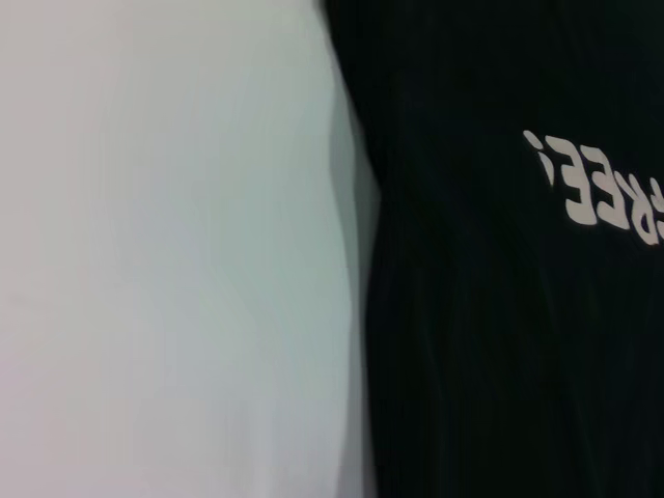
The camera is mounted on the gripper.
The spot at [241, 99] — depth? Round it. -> Maybe 0.22m.
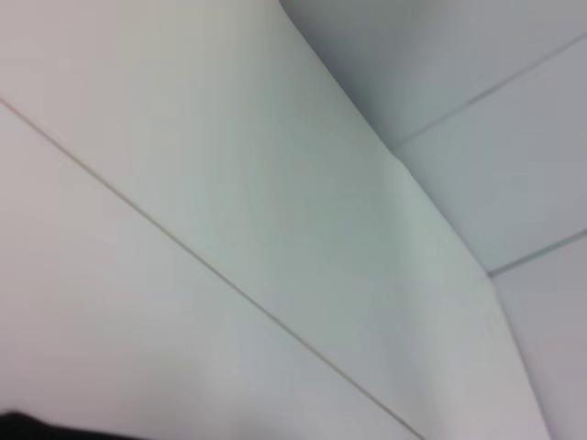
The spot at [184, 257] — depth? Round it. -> Maybe 0.33m.
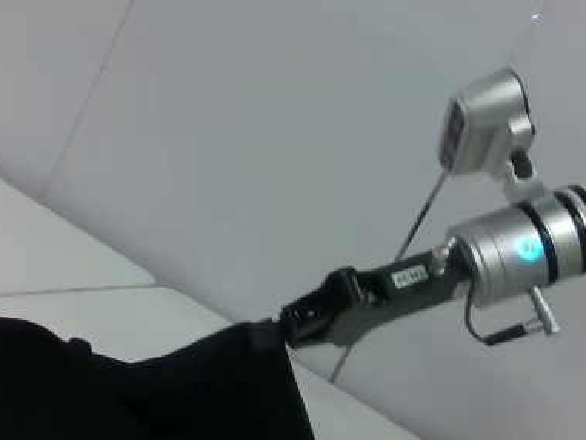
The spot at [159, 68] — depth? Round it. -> Maybe 0.94m.
